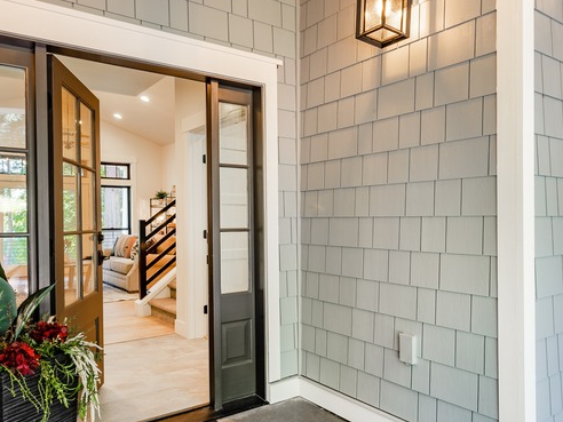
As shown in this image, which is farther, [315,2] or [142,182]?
[142,182]

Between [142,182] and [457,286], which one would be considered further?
[142,182]

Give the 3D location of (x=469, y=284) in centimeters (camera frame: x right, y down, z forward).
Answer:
(92, 36, 216)

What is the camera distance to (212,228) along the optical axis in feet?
9.83

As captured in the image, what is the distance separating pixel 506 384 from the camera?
1.99 m

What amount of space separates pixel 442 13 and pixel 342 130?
2.96ft

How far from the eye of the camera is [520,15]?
1959 millimetres

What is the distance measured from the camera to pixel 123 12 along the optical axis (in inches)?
100

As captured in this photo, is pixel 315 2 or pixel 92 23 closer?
pixel 92 23

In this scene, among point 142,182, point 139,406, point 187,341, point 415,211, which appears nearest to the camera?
point 415,211

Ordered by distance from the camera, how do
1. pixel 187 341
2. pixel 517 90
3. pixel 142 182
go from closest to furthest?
pixel 517 90
pixel 187 341
pixel 142 182

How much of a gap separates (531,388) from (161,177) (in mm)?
10428

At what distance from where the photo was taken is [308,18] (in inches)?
126

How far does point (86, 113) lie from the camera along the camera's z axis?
3132mm

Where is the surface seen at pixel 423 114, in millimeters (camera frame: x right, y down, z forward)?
(765, -515, 2391)

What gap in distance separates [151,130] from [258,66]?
301 inches

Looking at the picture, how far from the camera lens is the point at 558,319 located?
82.1 inches

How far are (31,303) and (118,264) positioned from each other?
270 inches

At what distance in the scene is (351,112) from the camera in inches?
112

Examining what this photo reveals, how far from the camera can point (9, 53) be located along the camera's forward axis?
7.54 feet

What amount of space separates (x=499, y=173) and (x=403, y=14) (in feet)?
3.33

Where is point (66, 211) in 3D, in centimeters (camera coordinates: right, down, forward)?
(-130, 0, 277)

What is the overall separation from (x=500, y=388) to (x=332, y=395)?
1198 mm
